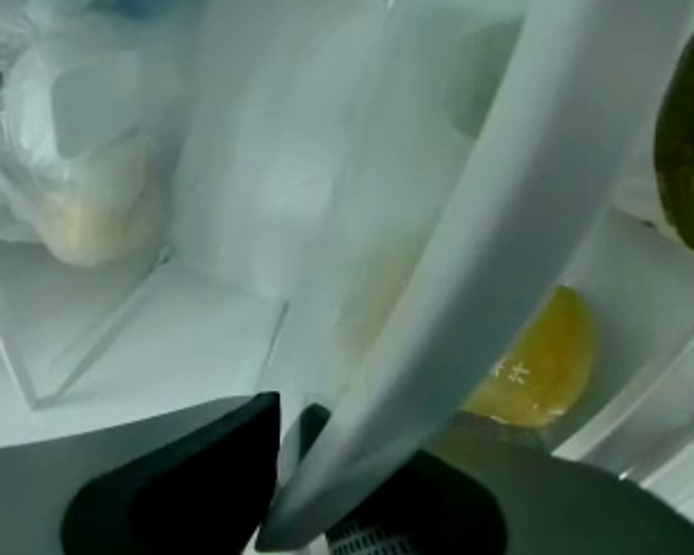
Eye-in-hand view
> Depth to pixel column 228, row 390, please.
From the viewpoint of this photo, pixel column 228, row 390 is 0.344 m away.
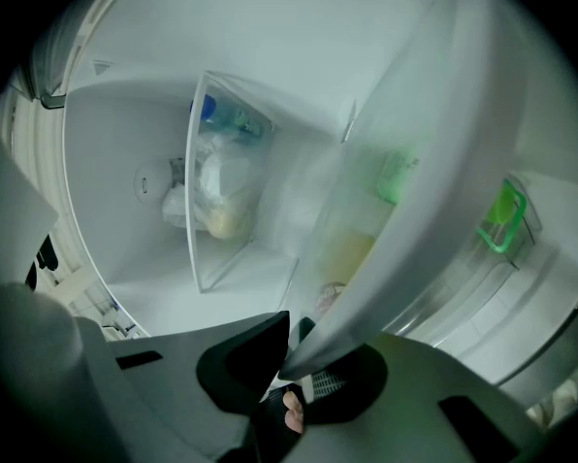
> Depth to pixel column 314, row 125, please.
From the viewpoint of this photo, pixel column 314, row 125 is 0.288 m away.
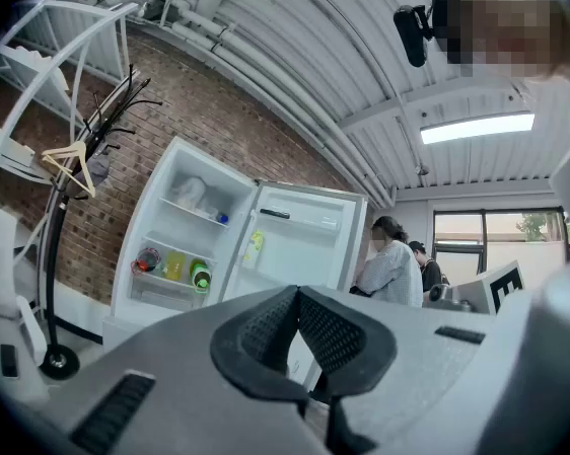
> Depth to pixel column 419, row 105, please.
From the viewpoint of this photo, pixel column 419, row 105 is 0.849 m away.
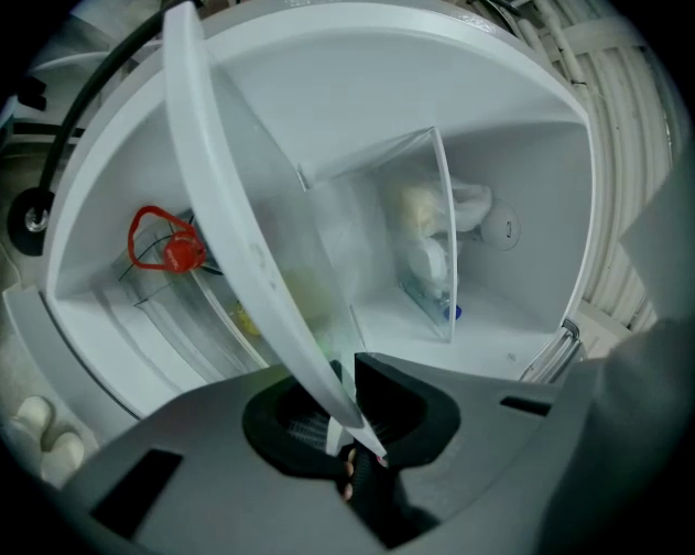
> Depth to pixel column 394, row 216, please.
From the viewpoint of this photo, pixel column 394, row 216 is 0.419 m away.
